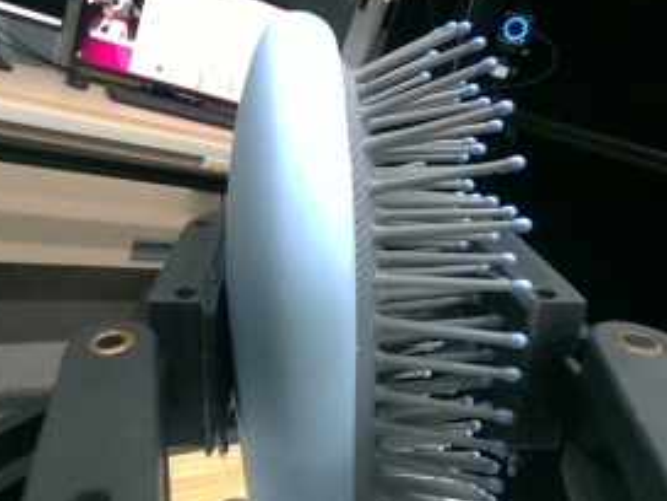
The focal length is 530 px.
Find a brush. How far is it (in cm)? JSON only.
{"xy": [339, 443], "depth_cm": 7.1}
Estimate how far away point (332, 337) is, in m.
0.07
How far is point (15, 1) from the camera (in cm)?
140.3
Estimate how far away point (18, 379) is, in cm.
138.5
